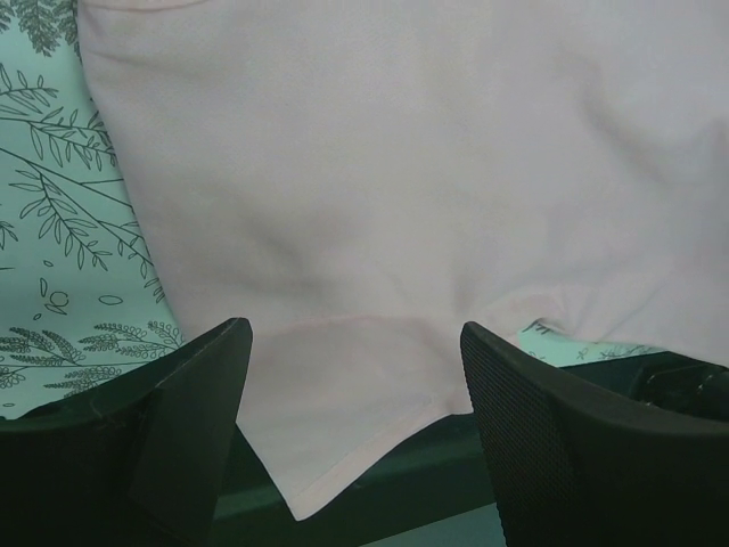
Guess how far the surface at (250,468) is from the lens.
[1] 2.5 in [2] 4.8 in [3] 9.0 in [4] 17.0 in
[3] 9.0 in

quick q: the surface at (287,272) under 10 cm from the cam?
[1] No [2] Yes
[1] No

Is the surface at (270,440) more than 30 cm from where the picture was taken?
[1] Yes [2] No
[2] No

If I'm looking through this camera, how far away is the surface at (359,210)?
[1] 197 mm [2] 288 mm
[1] 197 mm

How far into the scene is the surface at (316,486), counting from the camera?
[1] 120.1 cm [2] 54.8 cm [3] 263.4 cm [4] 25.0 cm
[4] 25.0 cm

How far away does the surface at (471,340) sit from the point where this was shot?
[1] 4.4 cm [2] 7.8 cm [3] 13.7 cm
[3] 13.7 cm

